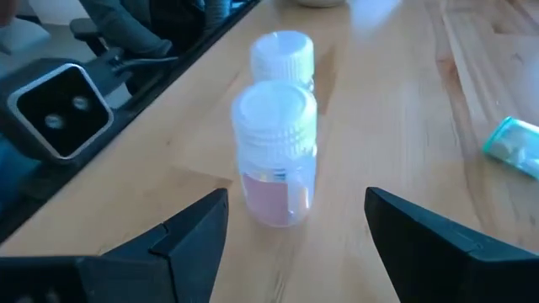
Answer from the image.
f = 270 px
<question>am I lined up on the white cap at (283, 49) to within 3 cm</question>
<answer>No.</answer>
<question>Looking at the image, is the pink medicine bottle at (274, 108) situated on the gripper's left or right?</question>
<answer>Left.</answer>
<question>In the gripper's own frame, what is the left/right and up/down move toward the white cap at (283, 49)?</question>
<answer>0.7 cm left, then 5.6 cm up.</answer>
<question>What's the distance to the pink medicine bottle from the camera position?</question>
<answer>9.8 cm.</answer>
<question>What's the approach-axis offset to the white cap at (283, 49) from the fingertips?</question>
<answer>4.6 cm.</answer>
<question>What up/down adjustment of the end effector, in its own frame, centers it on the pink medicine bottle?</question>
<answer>3.6 cm up.</answer>
